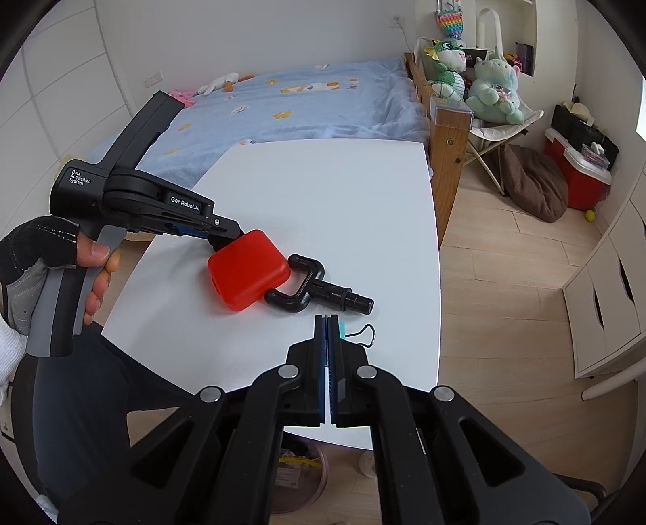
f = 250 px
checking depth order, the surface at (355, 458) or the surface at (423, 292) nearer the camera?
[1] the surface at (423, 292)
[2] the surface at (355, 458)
1
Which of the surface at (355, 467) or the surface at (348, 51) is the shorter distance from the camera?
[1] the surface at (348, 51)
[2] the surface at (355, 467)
2
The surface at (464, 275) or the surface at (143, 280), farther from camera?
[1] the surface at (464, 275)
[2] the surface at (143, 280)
1
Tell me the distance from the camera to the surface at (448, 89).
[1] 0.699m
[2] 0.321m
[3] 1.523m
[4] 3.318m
1
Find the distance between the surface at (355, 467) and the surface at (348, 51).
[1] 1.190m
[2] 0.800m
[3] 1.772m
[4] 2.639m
3
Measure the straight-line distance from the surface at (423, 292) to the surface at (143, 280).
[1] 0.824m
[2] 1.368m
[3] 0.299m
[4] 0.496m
3
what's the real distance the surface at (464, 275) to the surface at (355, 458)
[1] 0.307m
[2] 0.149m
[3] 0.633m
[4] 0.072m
3
